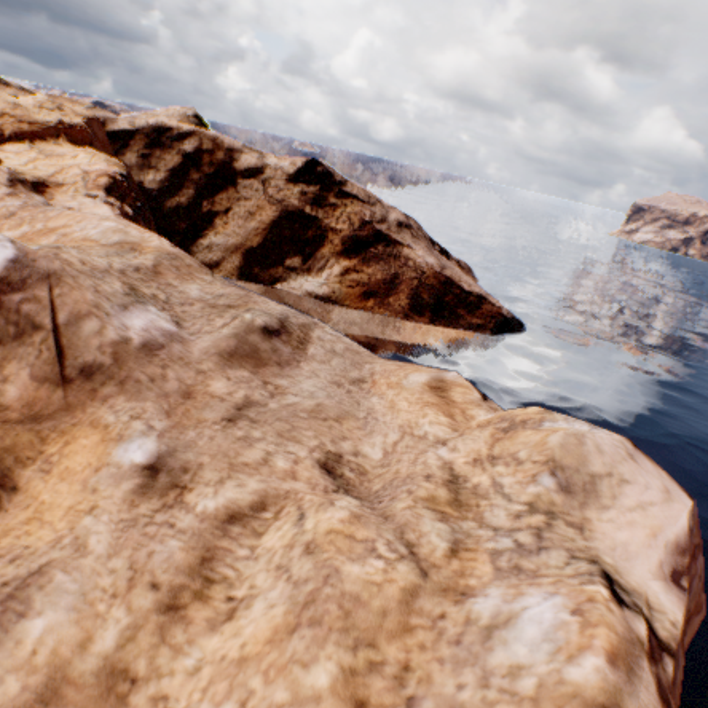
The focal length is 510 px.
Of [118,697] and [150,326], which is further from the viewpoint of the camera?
[150,326]

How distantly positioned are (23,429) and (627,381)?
38.6 metres

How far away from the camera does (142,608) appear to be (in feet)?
21.7

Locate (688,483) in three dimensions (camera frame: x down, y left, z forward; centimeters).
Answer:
(653, -1664, 2500)

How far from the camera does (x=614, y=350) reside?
44.6m

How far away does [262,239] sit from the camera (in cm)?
4090

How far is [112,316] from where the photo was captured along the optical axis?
1032cm

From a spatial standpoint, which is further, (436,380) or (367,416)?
(436,380)

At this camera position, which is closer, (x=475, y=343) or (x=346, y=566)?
(x=346, y=566)

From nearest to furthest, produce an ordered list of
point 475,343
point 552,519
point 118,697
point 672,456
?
point 118,697
point 552,519
point 672,456
point 475,343

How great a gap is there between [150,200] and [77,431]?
3606cm

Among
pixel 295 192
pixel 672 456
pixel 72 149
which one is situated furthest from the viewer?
pixel 295 192

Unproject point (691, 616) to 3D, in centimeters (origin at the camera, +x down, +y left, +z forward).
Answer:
(426, -545, 794)

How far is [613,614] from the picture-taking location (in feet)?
19.2

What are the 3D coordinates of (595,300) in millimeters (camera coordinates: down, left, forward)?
(-6312, -29441, 62980)

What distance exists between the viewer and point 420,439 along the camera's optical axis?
32.8 feet

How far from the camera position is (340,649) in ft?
19.2

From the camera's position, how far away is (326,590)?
252 inches

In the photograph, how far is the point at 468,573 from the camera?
6.85 meters

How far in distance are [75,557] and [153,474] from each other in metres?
1.70

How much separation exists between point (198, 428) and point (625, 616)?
732 centimetres

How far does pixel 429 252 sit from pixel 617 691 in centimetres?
4061

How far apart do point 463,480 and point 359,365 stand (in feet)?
14.4
